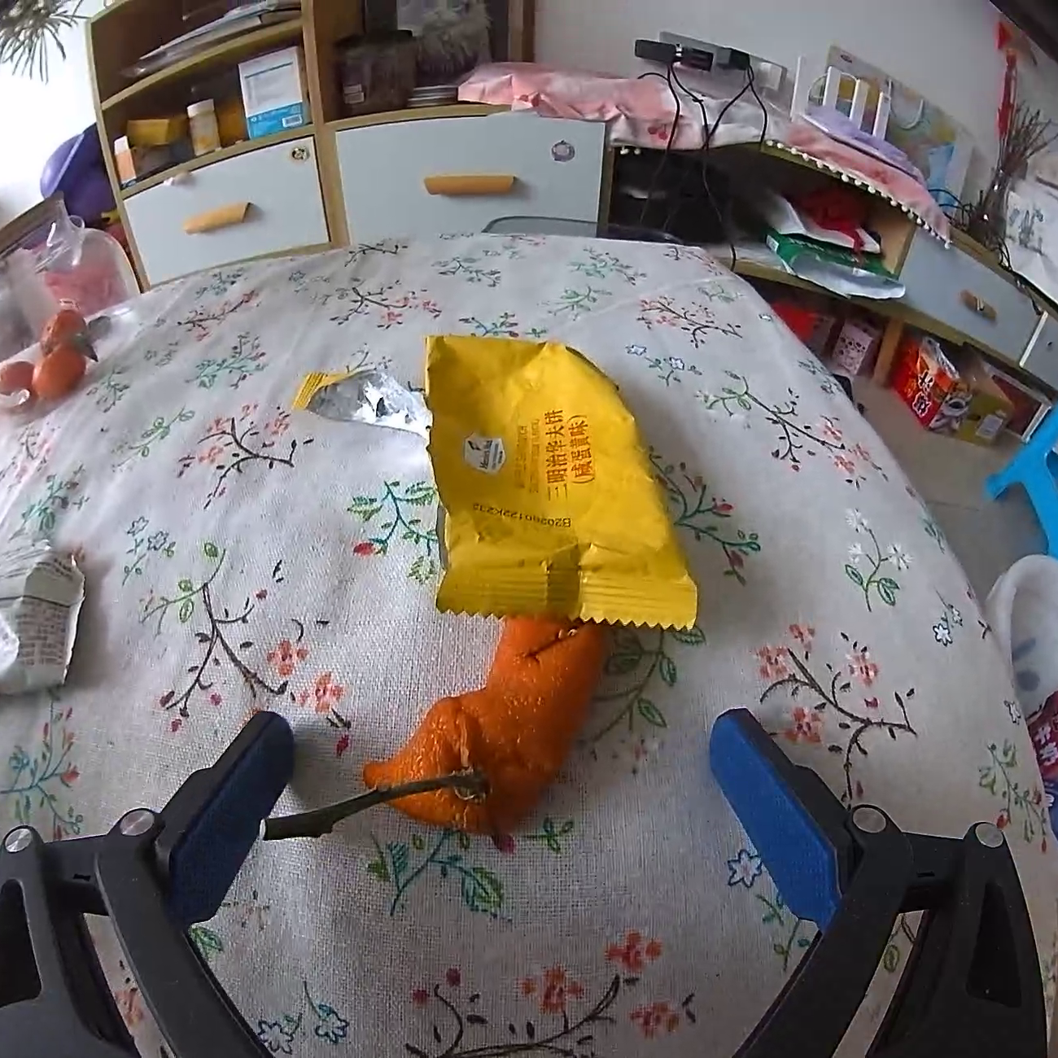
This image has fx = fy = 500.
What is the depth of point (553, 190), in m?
0.534
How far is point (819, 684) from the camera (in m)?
0.113
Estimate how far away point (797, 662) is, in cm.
11.8
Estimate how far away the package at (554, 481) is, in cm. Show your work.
Physical size ≈ 5.6 cm
Edge pixels: (436, 481), (657, 481)
Size in the image = 657 - 436 = 221 px
Depth = focal length × physical size / size in the image = 500 × 5.6 / 221 = 12.7 cm
